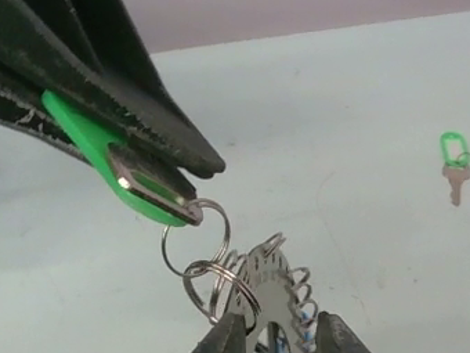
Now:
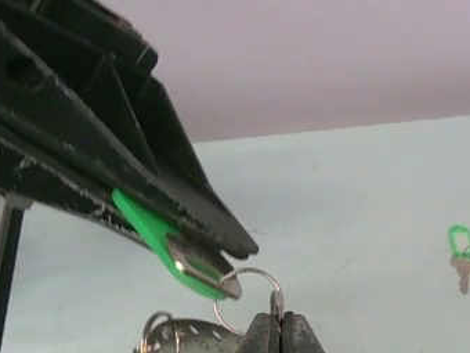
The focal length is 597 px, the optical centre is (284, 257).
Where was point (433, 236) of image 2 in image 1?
[424, 144]
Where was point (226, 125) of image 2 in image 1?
[202, 31]
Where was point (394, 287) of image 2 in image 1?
[381, 200]
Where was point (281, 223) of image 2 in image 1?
[260, 136]
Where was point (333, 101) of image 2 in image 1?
[319, 1]
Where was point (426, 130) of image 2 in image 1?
[419, 30]
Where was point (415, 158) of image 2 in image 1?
[406, 60]
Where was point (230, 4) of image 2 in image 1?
out of view
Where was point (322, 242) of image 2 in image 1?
[304, 155]
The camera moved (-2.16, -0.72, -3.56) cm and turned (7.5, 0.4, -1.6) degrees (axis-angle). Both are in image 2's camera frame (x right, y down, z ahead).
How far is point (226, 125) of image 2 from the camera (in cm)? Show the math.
Match in image 1: (202, 31)
Lens distortion: small
Corrected for the turn = (202, 31) rotated by (-7.5, -0.4, 1.6) degrees = (206, 114)
Shift in x = 206 - 226 = -20 px
Pixels from centre = 206 - 284 = -78 px
Depth = (focal length * move right - pixels from centre * move ahead) / shift = (597 * (-2.16) - (-78) * (-3.56)) / (-20) = (-1289.52 - 277.68) / (-20) = -1567.2 / (-20) = 78.4 cm
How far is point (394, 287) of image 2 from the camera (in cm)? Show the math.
Match in image 1: (381, 200)
Lens distortion: small
Corrected for the turn = (381, 200) rotated by (-7.5, -0.4, 1.6) degrees = (377, 281)
Shift in x = 377 - 394 = -17 px
Pixels from centre = 377 - 284 = 93 px
Depth = (focal length * move right - pixels from centre * move ahead) / shift = (597 * (-2.16) - 93 * (-3.56)) / (-17) = (-1289.52 - (-331.08)) / (-17) = -958.44 / (-17) = 56.4 cm
